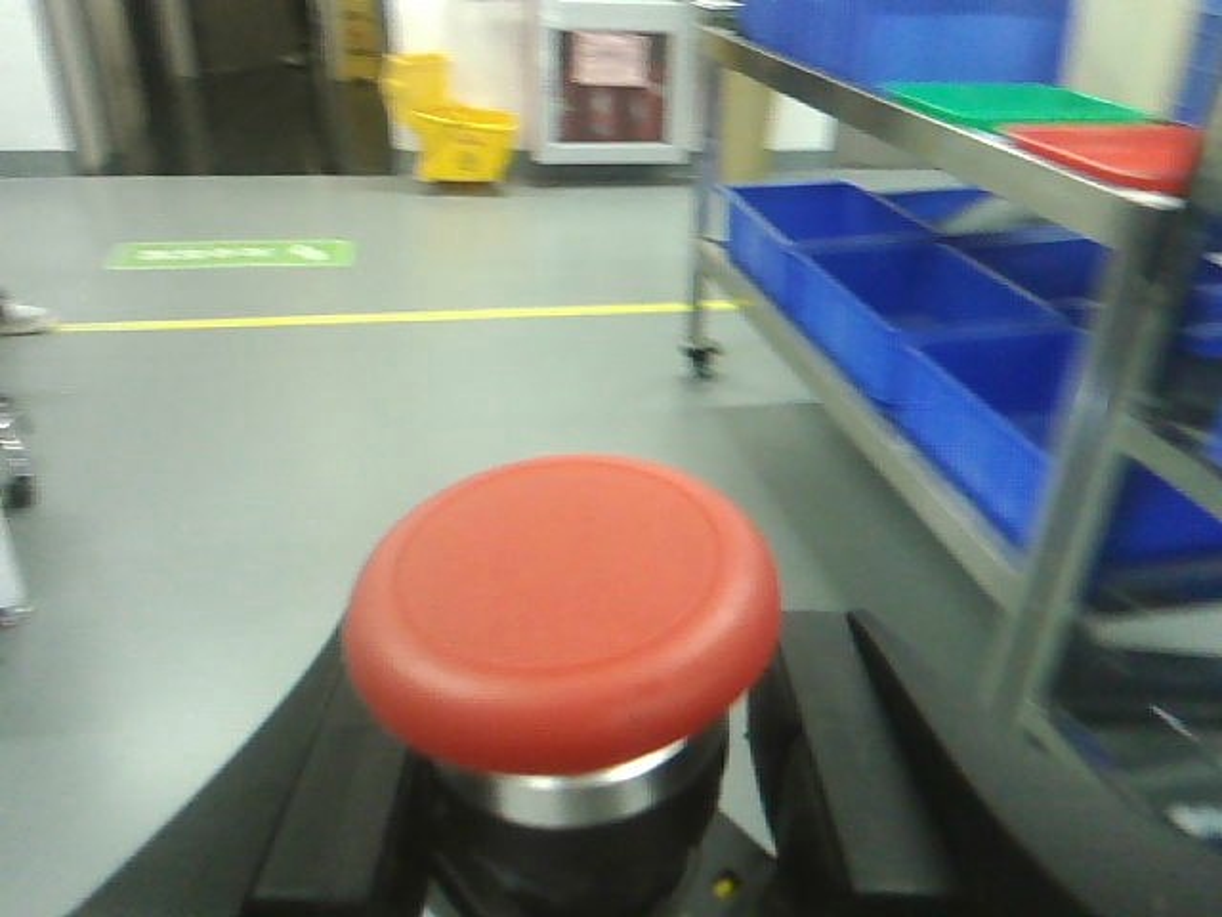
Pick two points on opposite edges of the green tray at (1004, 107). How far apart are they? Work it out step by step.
Real span ≈ 36.6 cm
Edges: (909, 107), (1133, 107)
Span in pixels = 1133 - 909 = 224 px
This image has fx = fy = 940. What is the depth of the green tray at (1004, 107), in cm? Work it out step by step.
Depth = focal length * real span / span in pixels = 940 * 36.6 / 224 = 153.6 cm
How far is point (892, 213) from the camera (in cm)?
220.0
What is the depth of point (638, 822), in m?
0.09
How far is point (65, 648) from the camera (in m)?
1.60
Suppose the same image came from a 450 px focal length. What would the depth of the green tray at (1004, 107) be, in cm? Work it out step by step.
Depth = focal length * real span / span in pixels = 450 * 36.6 / 224 = 73.5 cm
